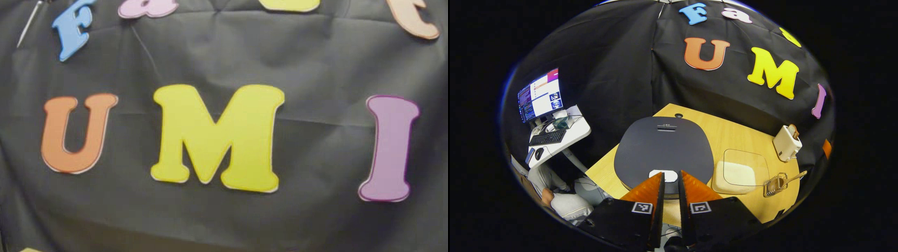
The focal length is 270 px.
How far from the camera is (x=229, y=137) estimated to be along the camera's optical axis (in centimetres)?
69.0

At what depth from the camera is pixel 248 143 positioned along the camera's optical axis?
67.6cm

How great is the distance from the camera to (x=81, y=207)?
2.410 feet

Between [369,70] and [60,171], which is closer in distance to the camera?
[369,70]

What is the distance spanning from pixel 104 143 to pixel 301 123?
0.58 metres

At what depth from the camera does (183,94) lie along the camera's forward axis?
75.0cm

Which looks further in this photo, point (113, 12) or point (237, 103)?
point (113, 12)

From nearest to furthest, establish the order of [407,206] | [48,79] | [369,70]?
[407,206] < [369,70] < [48,79]

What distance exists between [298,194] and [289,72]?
1.177 feet

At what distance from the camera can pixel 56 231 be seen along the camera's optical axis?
2.445 feet

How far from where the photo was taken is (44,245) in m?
0.76

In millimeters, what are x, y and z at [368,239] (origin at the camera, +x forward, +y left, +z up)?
(575, -395, -293)

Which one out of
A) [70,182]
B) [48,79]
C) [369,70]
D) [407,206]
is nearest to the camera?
[407,206]

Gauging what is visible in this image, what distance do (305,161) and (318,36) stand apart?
41.8cm

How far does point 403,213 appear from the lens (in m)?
0.56

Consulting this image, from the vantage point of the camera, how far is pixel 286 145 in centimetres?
65.5

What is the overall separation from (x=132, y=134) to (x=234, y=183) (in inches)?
13.66

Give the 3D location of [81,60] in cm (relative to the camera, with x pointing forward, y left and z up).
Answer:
(90.3, 50.7, 32.0)

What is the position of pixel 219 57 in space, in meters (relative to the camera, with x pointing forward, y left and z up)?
(0.760, 0.008, 0.227)

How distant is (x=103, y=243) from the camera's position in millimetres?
707

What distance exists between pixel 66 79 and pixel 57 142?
0.28 metres

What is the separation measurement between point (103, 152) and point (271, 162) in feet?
1.65

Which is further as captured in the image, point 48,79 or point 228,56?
point 48,79
